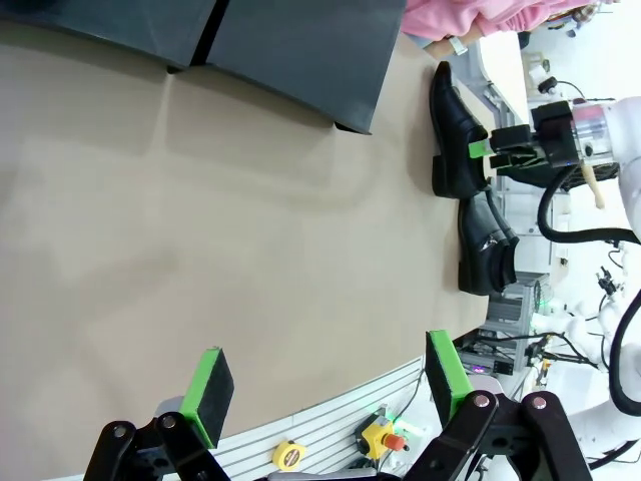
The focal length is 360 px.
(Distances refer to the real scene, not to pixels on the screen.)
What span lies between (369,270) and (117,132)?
1.251ft

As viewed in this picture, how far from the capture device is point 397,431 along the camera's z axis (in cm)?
84.6

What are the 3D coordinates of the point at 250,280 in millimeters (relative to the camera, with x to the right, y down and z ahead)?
(-76, 35, 379)

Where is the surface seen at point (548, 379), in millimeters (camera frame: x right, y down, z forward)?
(1907, 1119, 2520)

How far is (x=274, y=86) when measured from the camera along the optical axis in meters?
0.302

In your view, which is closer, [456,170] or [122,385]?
[122,385]

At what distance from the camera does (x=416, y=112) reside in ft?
1.961

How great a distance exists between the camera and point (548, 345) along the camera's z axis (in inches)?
109.73

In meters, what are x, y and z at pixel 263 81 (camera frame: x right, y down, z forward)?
(-0.051, -0.144, 0.293)

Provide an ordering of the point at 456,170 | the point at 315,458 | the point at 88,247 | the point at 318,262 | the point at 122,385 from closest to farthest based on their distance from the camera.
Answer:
the point at 88,247
the point at 122,385
the point at 318,262
the point at 456,170
the point at 315,458

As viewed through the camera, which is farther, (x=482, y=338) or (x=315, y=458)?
(x=482, y=338)

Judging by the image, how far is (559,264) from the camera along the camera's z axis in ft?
7.392

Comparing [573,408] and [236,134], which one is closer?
[236,134]

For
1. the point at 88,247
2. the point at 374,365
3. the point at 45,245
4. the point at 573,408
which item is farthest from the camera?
the point at 573,408

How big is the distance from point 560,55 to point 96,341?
5.017 m

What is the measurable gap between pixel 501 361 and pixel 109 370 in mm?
2891

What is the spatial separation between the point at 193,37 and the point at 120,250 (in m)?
0.182

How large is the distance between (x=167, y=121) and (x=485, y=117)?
0.843 metres

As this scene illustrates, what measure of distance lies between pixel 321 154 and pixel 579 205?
3.723 metres

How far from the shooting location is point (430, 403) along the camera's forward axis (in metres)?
0.896

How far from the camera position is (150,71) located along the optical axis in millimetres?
275

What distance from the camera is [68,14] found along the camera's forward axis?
6.41 inches

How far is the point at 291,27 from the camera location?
0.954ft
